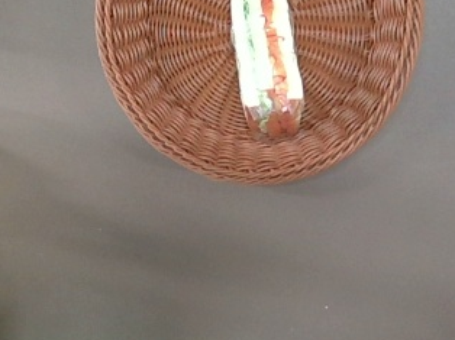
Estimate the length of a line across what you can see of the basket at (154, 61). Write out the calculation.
Actual span ≈ 29.2 cm
Edge pixels: (96, 29), (422, 29)
Span in the image = 422 - 96 = 326 px
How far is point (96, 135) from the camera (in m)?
0.608
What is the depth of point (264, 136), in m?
0.576
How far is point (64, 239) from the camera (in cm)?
65.4
